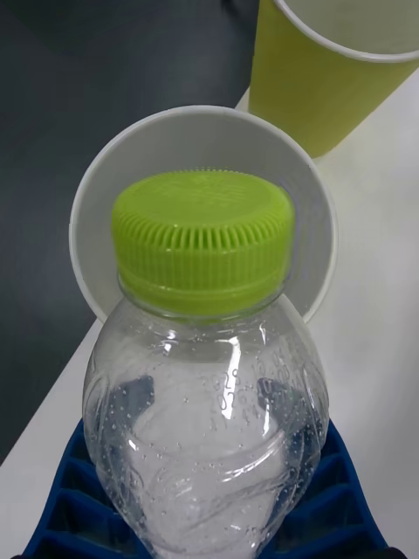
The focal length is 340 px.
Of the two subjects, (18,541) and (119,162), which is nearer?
(119,162)

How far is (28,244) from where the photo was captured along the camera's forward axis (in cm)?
49.8

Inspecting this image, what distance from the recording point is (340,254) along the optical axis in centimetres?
51.1

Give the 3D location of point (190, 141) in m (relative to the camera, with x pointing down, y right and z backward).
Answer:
(-0.126, -0.016, -0.310)

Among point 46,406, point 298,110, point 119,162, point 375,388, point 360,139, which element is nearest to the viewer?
point 119,162

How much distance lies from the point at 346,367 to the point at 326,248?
0.918 feet

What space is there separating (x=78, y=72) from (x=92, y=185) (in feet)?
1.319

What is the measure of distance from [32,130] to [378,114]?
550 millimetres

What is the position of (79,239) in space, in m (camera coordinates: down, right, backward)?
(-0.032, -0.098, -0.262)

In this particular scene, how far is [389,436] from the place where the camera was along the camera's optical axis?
476 mm

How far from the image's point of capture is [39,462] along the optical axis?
437 millimetres

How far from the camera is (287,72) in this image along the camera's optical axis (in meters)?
0.357

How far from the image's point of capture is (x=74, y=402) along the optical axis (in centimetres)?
45.0

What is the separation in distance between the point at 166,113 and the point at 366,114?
282mm

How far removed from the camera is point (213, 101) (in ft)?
1.762

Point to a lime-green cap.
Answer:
(202, 241)

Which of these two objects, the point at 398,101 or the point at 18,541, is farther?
the point at 398,101

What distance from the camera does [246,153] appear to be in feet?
1.034
